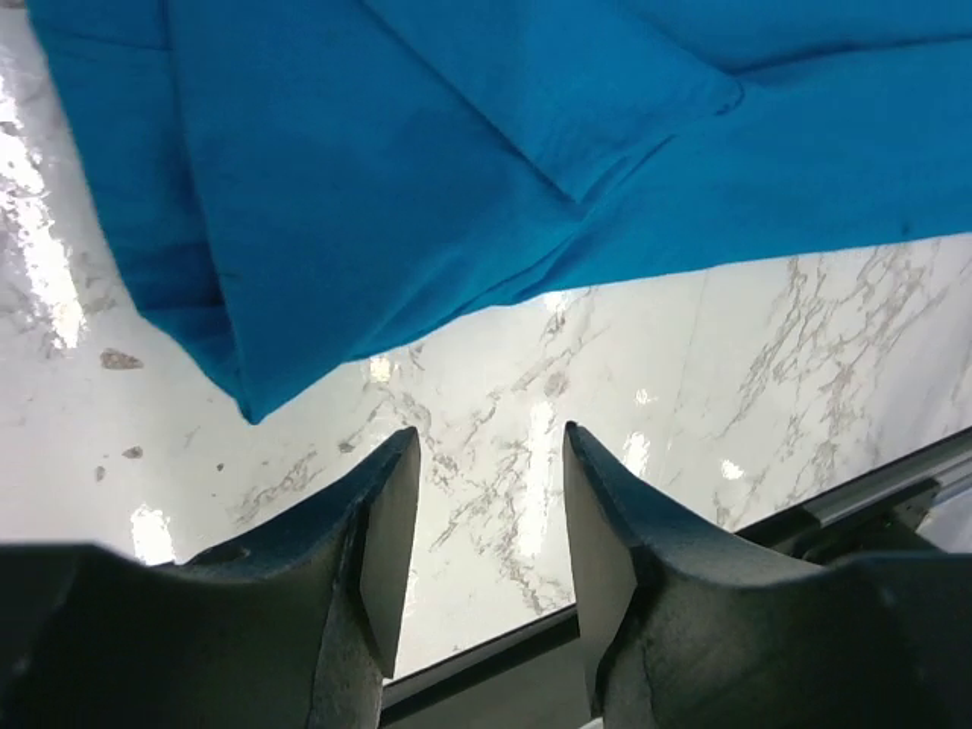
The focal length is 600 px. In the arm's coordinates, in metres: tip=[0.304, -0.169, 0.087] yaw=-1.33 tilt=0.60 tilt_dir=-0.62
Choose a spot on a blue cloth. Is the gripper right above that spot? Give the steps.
Blue cloth: pixel (325, 178)
Spot straight below the gripper: (403, 342)
Gap right in the image ≈ -0.016 m
Gap up in the image ≈ 0.053 m
Image right, in the arm's axes = (cos(yaw), sin(yaw)) = (cos(-1.33), sin(-1.33)) = (0.238, -0.971)
Image up, in the arm's axes = (-sin(yaw), cos(yaw)) = (0.971, 0.238)
Move = gap right × image right + gap up × image up = -0.016 × (0.238, -0.971) + 0.053 × (0.971, 0.238) = (0.048, 0.028) m
Goal = tip + move = (0.304, -0.169) + (0.048, 0.028) = (0.352, -0.141) m
Distance to move = √(0.048² + 0.028²) = 0.056 m
Lined up (within 0.02 m)? 0.056 ≥ 0.02, so no
